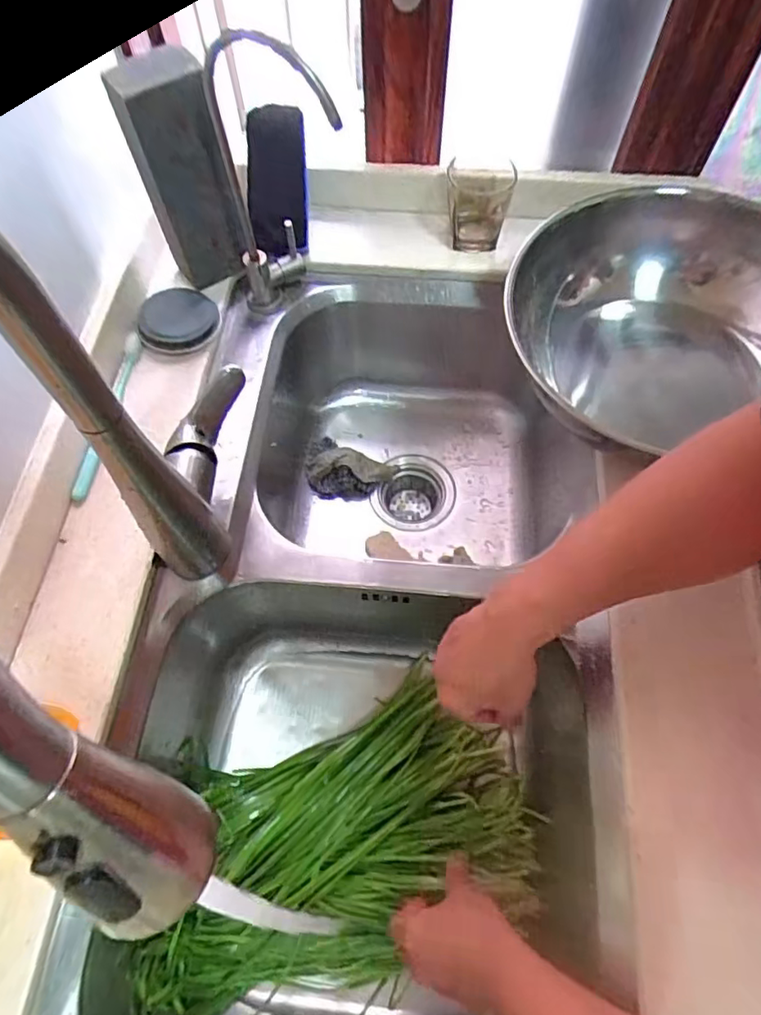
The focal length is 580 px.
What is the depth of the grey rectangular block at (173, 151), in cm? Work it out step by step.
Edge pixels: (145, 52), (235, 276)
Real span: about 23.2 cm
Span in pixels = sqrt((235 - 145)^2 + (276 - 52)^2) = 241 px
Depth = focal length * real span / span in pixels = 580 * 23.2 / 241 = 55.8 cm
